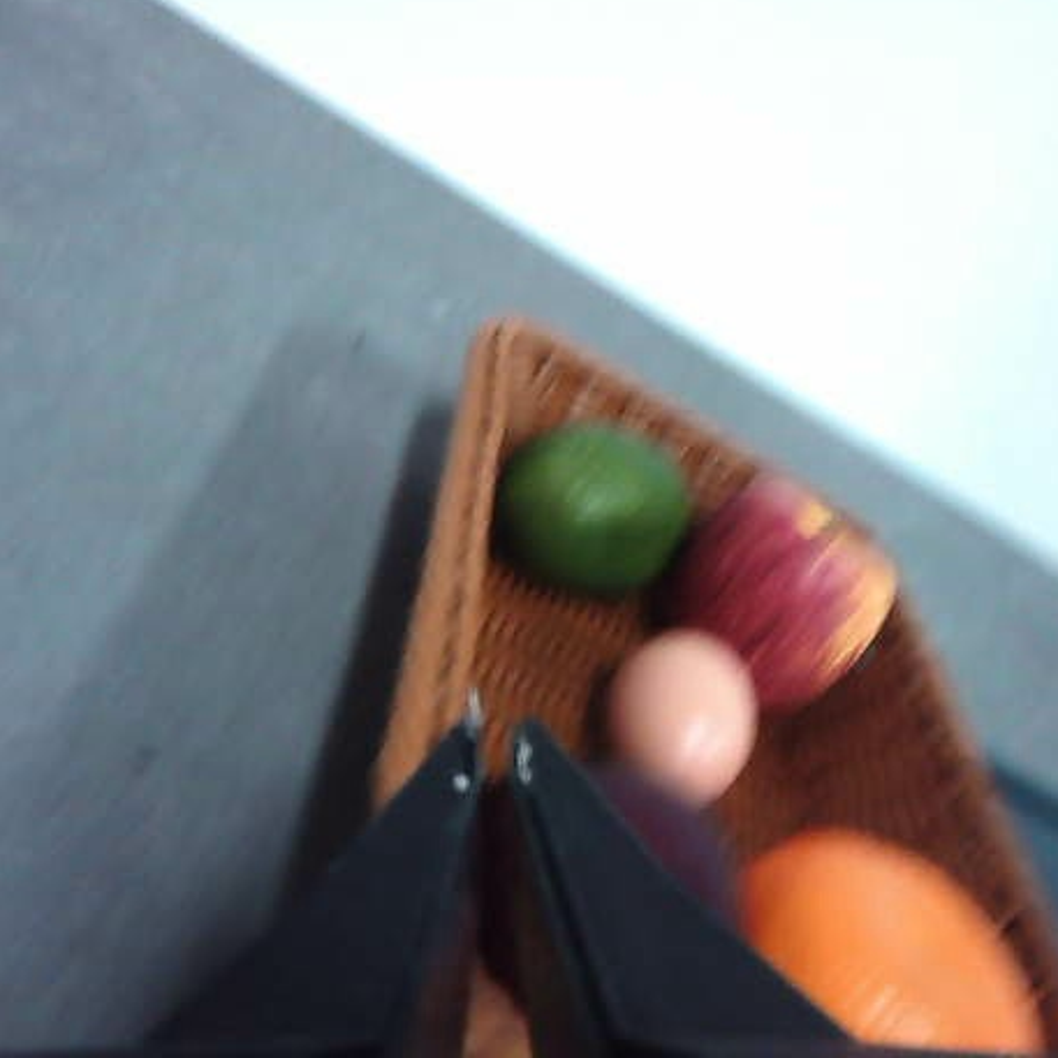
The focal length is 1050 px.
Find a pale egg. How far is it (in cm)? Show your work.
Pixel: (681, 716)
Edges: (621, 669), (749, 752)
Size in the image = √((749 - 621)² + (752 - 669)²) = 153 px
Physical size ≈ 4.4 cm
Distance = focal length · physical size / size in the image = 1050 · 4.4 / 153 = 30.2 cm
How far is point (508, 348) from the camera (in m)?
0.37
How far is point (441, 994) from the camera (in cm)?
8.9
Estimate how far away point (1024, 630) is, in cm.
67.0
